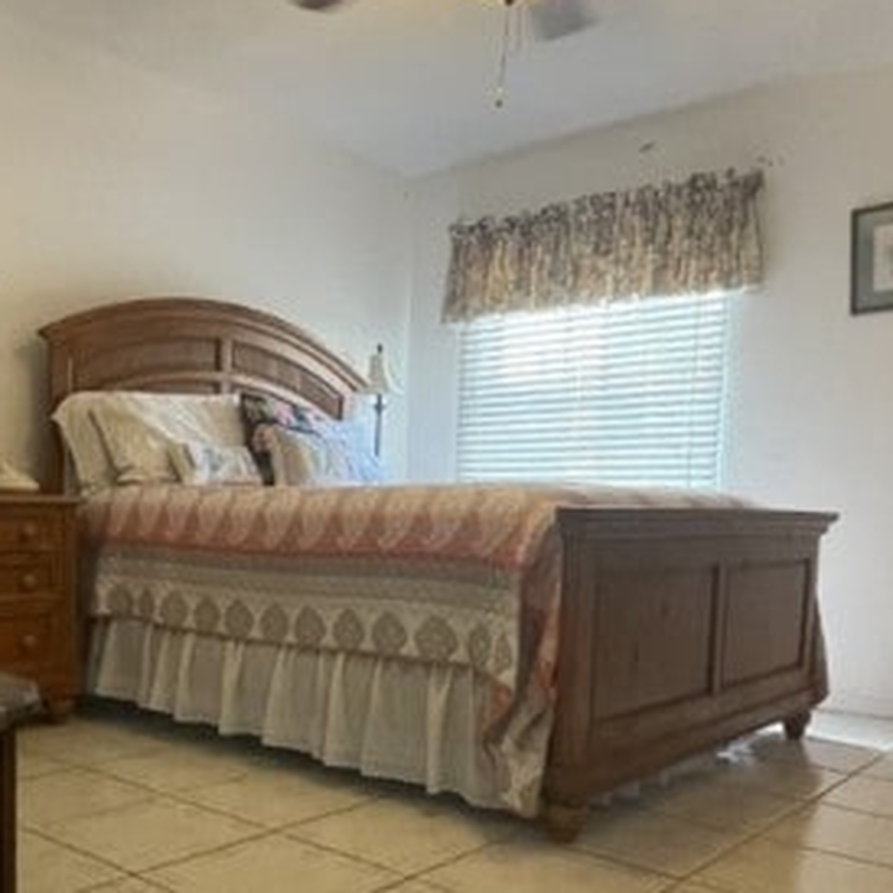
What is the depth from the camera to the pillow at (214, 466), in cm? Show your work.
Edges: (168, 460), (253, 460)
Actual span across the view ≈ 30.6 cm
Apparent span = 253 - 168 = 85 px
Focal length ≈ 990 px
Distance = focal length · actual span / apparent span = 990 · 30.6 / 85 = 356.4 cm
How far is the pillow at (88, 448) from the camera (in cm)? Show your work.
Edges: (77, 392), (90, 494)
Actual span across the view ≈ 36.1 cm
Apparent span = √((90 - 77)² + (494 - 392)²) = 103 px
Distance = focal length · actual span / apparent span = 990 · 36.1 / 103 = 347.0 cm
